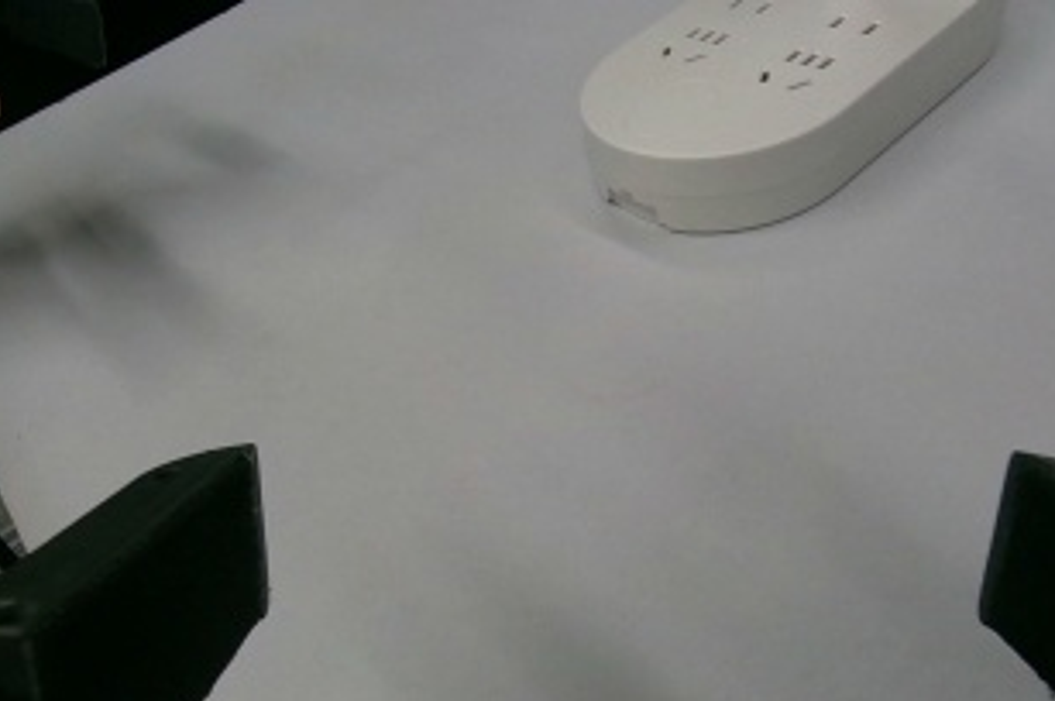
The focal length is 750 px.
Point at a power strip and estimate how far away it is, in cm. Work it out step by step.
Location: (788, 91)
Edges: (582, 116), (922, 116)
Apparent size = 922 - 582 = 340 px
True size ≈ 11.5 cm
Distance = focal length × true size / apparent size = 750 × 11.5 / 340 = 25.4 cm
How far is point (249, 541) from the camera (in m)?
0.09
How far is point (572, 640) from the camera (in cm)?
17.5
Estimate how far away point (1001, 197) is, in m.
0.23
